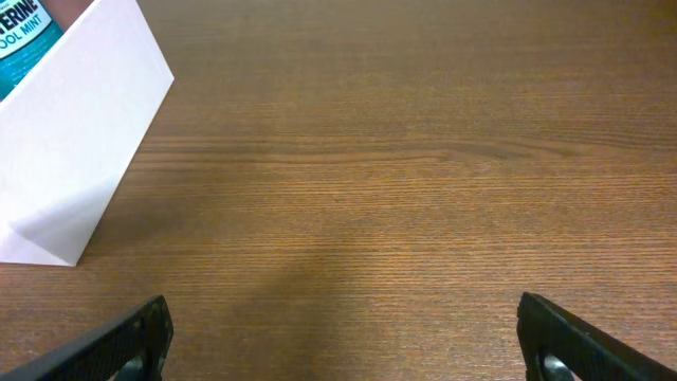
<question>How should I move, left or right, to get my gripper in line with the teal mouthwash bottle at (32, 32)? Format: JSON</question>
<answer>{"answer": "left"}</answer>
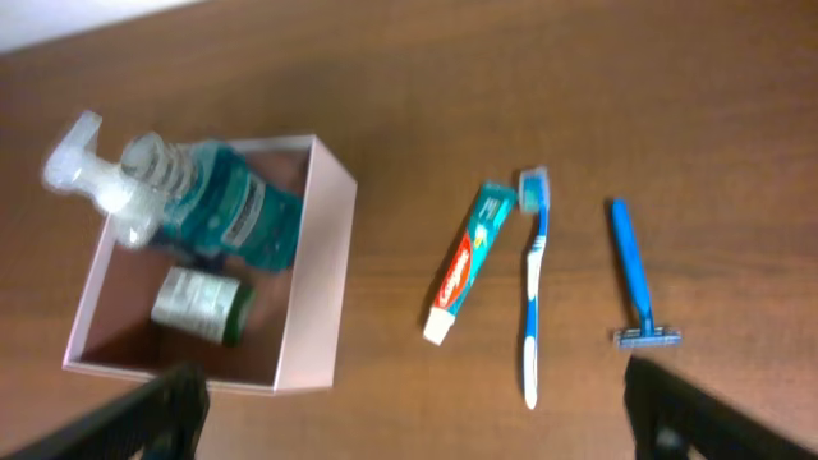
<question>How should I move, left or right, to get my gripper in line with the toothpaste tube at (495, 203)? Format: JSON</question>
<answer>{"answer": "right"}</answer>
